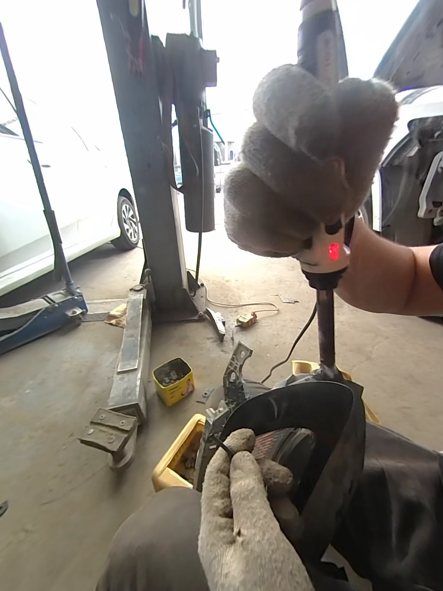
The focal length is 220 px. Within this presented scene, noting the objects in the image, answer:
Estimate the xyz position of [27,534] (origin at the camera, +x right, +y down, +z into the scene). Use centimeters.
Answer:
(-46.6, 57.5, 54.1)

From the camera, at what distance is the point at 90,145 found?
7.162 feet

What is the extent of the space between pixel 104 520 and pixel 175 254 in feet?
3.727

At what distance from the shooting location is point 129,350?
90.4 cm

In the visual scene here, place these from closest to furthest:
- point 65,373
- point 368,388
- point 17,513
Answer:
point 17,513
point 368,388
point 65,373

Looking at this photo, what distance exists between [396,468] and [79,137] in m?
2.915

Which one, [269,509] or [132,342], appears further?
[132,342]

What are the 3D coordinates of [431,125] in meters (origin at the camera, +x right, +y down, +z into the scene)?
(1.028, -0.830, 1.102)

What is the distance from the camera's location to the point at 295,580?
0.138m

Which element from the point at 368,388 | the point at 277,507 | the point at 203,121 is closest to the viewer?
the point at 277,507

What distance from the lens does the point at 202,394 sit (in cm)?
87.6

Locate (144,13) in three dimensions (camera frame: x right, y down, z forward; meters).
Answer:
(-0.295, -1.075, 0.858)

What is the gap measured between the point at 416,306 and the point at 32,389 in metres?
1.271

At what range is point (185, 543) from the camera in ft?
0.664

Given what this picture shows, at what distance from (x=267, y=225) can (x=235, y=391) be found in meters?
0.235

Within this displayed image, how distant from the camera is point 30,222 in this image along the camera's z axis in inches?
62.06

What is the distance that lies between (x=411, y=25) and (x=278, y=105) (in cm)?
212.9

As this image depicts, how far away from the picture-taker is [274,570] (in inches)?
5.45

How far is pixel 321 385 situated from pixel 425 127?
1585mm

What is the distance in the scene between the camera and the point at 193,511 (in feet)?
0.739

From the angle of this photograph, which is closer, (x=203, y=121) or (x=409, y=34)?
(x=203, y=121)

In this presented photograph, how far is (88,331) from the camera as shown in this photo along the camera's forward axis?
4.239 ft

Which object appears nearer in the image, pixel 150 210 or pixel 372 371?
pixel 372 371
